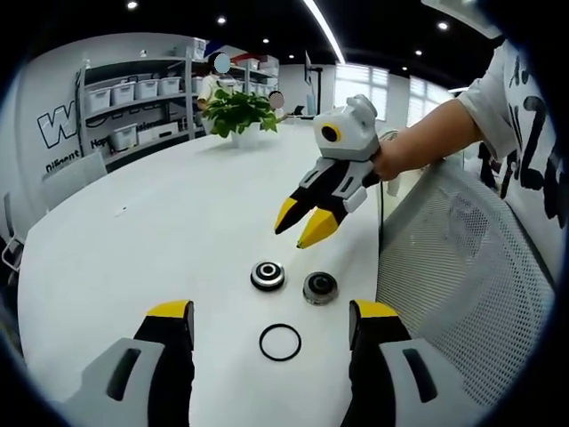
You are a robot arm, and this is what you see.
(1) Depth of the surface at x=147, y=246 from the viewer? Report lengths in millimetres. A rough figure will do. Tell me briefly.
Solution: The scene depth at the surface at x=147, y=246 is 278 mm.
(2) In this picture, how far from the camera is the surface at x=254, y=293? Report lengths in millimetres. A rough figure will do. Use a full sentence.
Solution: The estimated depth of the surface at x=254, y=293 from the camera is 223 mm.
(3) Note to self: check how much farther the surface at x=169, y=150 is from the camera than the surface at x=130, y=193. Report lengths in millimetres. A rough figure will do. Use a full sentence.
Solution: Depth-wise, the surface at x=169, y=150 exceeds the surface at x=130, y=193 by 483 mm.
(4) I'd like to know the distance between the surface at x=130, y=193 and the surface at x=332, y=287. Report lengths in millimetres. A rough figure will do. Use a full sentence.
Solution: The real-world distance between the surface at x=130, y=193 and the surface at x=332, y=287 is approximately 626 mm.
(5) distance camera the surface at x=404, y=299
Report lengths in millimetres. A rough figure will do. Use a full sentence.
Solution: From the lens, the surface at x=404, y=299 is about 195 mm away.
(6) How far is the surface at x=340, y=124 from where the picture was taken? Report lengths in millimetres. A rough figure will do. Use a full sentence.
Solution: The distance from the camera to the surface at x=340, y=124 is 190 mm.
